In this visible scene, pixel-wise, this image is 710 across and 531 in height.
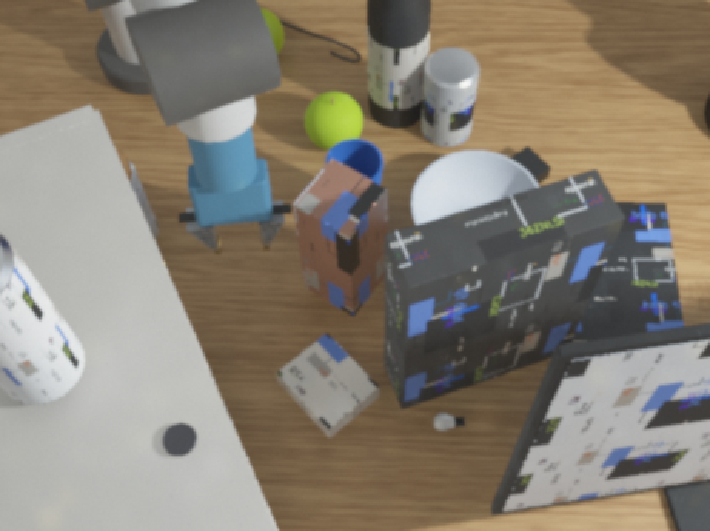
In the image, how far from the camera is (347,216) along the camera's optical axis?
918 millimetres

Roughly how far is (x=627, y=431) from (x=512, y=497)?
16.7cm

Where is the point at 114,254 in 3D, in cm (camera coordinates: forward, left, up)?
(62.8, 16.5, 0.7)

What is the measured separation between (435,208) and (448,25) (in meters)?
0.32

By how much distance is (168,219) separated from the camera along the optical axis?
3.741 feet

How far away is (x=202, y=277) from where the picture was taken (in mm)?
1098

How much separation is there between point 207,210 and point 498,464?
41.2 cm

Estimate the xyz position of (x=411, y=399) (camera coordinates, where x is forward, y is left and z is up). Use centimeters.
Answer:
(98.8, -6.3, -14.7)

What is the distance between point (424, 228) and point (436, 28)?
59.2 centimetres

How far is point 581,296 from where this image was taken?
903 millimetres

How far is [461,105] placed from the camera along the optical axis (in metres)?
1.11

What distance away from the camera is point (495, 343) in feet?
3.06

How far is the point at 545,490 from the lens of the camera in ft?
2.67

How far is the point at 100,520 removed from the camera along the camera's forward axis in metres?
0.54

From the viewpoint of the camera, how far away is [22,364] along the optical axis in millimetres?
521

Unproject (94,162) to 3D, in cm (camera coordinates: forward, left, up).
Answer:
(66.7, 18.9, 7.5)
